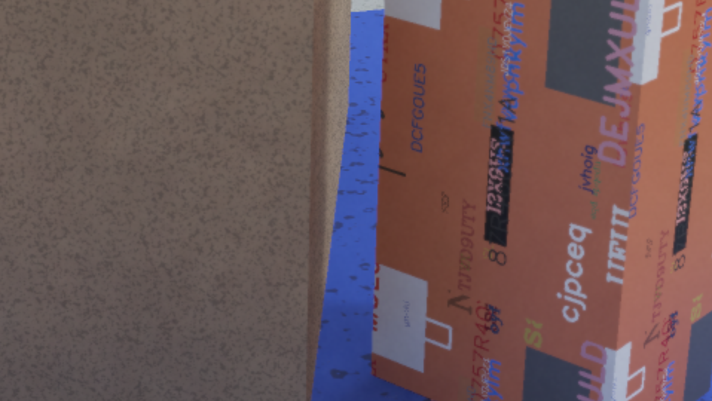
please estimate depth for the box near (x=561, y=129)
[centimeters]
50.6 cm
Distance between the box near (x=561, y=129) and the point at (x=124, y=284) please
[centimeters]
13.4 cm
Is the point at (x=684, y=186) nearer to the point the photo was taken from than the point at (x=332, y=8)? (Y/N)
Y
